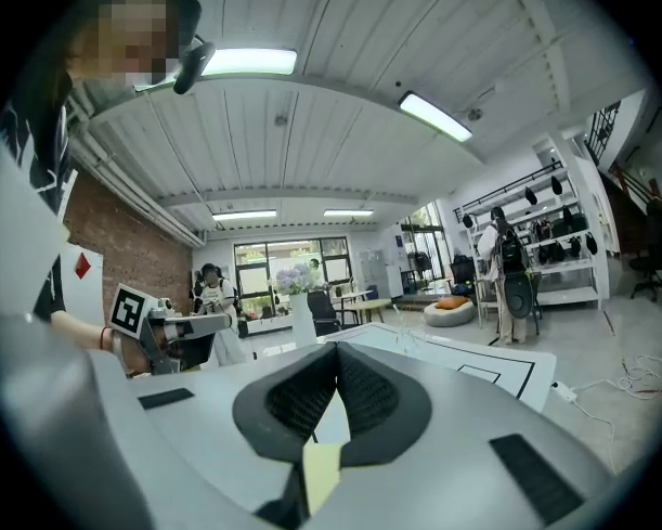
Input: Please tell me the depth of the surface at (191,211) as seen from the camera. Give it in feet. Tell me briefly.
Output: Approximately 9.2 feet.
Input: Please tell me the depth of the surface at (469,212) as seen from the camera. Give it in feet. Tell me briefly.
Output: Approximately 7.5 feet.
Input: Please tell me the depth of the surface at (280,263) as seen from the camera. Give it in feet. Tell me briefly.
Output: Approximately 14.8 feet.
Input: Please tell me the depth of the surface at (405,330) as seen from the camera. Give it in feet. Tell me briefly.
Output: Approximately 1.4 feet.
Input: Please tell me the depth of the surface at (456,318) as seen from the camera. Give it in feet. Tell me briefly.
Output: Approximately 7.1 feet.
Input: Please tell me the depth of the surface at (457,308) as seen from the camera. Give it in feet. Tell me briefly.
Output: Approximately 7.4 feet.
